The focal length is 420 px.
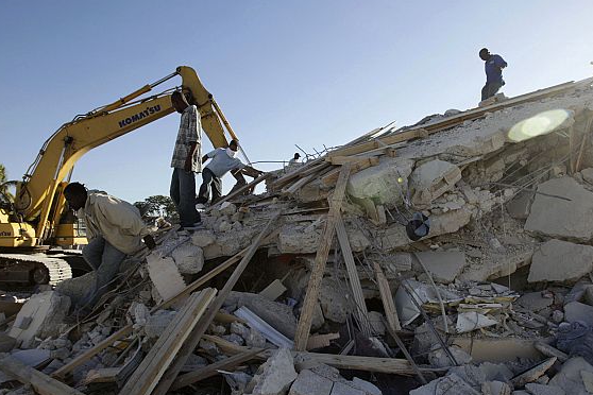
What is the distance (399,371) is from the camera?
3499mm

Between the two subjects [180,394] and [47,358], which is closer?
[180,394]

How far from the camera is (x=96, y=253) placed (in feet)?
18.7

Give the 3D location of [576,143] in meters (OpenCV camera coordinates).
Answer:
(3.85, -0.73, 5.65)

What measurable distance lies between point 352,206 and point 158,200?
27344mm

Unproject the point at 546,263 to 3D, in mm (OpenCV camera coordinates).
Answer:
(3044, 811, 4912)

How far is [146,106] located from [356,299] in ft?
23.4

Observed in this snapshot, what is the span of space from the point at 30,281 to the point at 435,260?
912 centimetres

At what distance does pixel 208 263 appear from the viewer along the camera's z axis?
5.59 metres

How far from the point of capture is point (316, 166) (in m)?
5.98

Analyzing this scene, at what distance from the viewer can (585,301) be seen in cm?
450

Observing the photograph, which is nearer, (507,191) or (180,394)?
(180,394)

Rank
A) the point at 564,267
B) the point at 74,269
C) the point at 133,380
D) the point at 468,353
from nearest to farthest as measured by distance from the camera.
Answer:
the point at 133,380 < the point at 468,353 < the point at 564,267 < the point at 74,269

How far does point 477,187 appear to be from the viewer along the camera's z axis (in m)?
5.42

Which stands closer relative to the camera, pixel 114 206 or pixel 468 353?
pixel 468 353

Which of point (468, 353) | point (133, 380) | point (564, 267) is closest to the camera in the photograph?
point (133, 380)

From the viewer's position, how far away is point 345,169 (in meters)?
5.31

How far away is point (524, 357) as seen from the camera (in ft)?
12.8

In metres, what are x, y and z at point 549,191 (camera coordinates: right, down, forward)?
(3.31, -0.07, 5.33)

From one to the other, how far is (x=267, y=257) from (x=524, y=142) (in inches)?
155

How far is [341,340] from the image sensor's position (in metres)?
4.15

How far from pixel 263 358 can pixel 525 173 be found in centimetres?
449

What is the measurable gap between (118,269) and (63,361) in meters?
1.70
